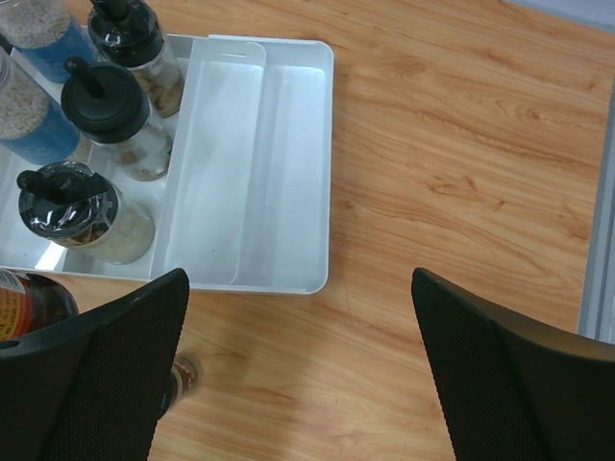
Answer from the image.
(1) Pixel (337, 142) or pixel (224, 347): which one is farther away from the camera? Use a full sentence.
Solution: Seen from the camera, of pixel (337, 142) and pixel (224, 347) the further one is pixel (337, 142).
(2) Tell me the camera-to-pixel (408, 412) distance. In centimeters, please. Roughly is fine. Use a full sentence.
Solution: In this image, the depth of pixel (408, 412) is roughly 35cm.
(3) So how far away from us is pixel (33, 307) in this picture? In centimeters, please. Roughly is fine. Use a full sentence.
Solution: Pixel (33, 307) is at a depth of 19cm.
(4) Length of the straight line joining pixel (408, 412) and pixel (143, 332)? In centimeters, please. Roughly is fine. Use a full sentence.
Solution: A string stretched from pixel (408, 412) to pixel (143, 332) would measure 32cm.
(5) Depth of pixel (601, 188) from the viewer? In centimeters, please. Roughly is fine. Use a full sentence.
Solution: The range from the camera to pixel (601, 188) is 42cm.
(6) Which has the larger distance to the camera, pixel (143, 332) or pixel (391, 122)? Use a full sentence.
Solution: Measured from the camera, the farther of pixel (143, 332) and pixel (391, 122) is pixel (391, 122).
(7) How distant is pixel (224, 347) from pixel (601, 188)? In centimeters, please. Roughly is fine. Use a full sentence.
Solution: Pixel (601, 188) and pixel (224, 347) are 45cm apart.
